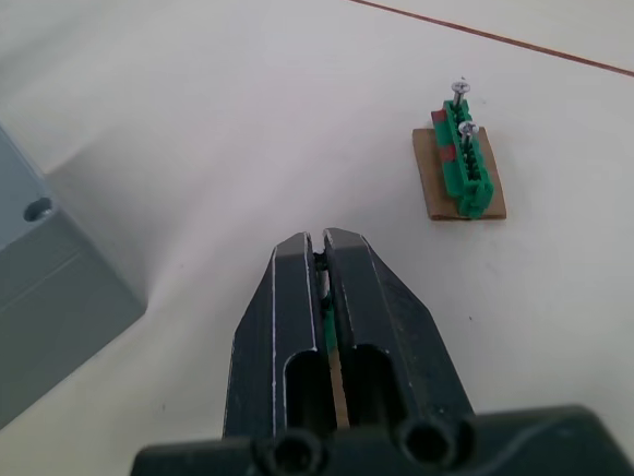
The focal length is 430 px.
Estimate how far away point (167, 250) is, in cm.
15.5
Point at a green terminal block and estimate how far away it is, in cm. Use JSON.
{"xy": [467, 180], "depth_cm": 13.4}
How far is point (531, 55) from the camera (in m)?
0.197
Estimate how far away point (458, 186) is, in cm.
13.9
